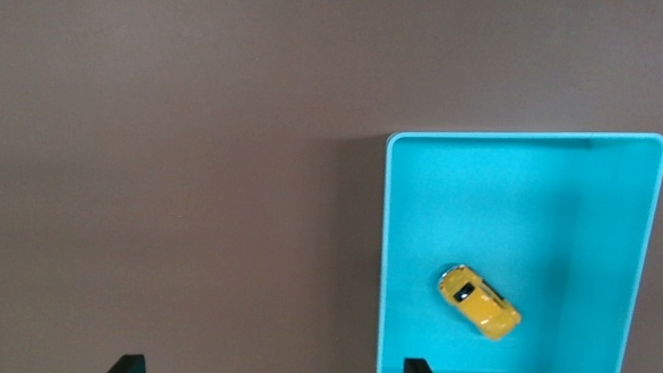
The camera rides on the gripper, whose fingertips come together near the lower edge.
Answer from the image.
The yellow beetle car seen at column 464, row 288 has a depth from the camera of 19.3 inches.
The arm brings its fingertips to the cyan plastic bin seen at column 547, row 213 by translating the gripper 11.3 inches right, 0.6 inches up and 13.1 inches forward.
Relative to the end effector, the yellow beetle car seen at column 464, row 288 falls on the right.
